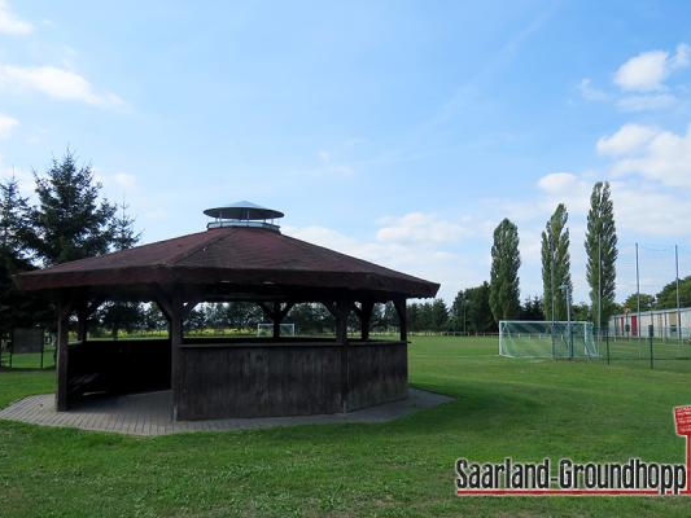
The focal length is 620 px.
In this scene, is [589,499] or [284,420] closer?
[589,499]

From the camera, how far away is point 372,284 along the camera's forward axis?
10.2 meters

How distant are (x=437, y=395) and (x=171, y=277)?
6740 mm

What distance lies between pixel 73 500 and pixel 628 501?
5000 mm

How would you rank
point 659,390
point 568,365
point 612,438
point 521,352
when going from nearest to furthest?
point 612,438 < point 659,390 < point 568,365 < point 521,352

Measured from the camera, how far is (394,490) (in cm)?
580

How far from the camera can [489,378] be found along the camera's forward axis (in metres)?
18.6

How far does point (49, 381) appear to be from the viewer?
15.8m

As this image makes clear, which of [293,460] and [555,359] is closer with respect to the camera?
[293,460]

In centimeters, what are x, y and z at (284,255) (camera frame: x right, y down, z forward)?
(-108, -6, 1094)

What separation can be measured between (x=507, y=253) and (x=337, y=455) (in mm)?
68794

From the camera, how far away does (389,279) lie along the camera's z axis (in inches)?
423

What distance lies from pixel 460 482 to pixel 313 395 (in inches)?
186

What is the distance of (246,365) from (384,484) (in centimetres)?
467

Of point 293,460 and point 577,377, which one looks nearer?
point 293,460

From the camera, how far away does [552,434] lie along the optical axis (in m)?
8.73

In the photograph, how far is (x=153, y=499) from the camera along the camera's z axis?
5513mm

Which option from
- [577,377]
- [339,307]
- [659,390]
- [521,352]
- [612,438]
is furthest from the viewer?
[521,352]

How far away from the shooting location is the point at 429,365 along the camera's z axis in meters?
24.7

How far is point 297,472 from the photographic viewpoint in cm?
648

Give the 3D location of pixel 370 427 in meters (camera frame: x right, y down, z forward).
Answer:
(0.37, 2.51, 9.12)

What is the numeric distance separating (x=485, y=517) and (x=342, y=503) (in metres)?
1.22

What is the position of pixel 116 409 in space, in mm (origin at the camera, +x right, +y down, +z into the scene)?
(-4105, 2704, 11053)
